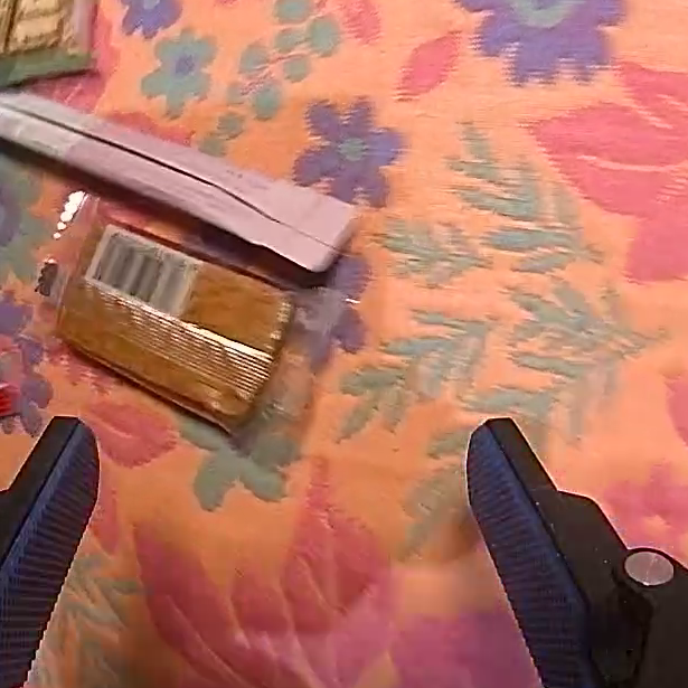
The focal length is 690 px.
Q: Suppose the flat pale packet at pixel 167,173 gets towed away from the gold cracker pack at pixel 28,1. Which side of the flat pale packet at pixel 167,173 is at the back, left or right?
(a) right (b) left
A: b
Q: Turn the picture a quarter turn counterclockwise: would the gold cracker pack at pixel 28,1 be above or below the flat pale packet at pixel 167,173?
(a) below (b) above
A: a
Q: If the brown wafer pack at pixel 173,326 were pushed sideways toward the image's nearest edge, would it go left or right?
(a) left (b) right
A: a
